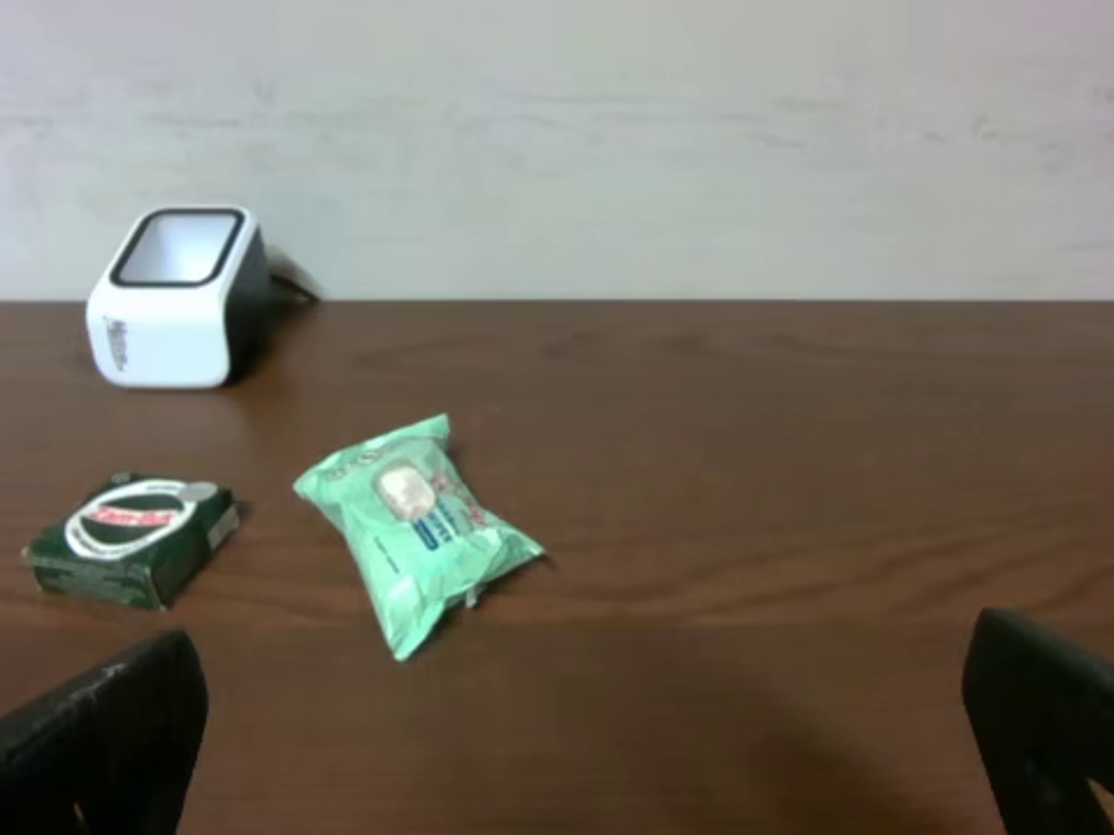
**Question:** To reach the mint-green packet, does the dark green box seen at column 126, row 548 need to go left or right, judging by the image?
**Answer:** Right.

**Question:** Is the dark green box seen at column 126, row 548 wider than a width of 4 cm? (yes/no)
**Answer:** Yes.

